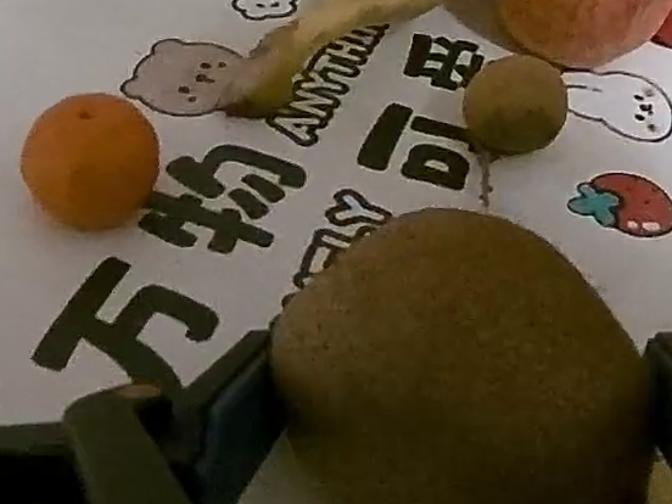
To tow the kiwi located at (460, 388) closer to the centre of the photo, which side of it should the rope be tied to, right or left?
Left.

Rotating the picture 90 degrees counterclockwise, which would sit farther right, the kiwi or the small round tan-brown fruit located at (515, 102)?
The kiwi.

If the kiwi must end up exactly halfway across the photo, which way does it travel, right or left?
Left.

A graduated filter darkens the photo progressively toward its top edge. Which of the small round tan-brown fruit located at (515, 102) or the kiwi gets darkened more?
The small round tan-brown fruit.

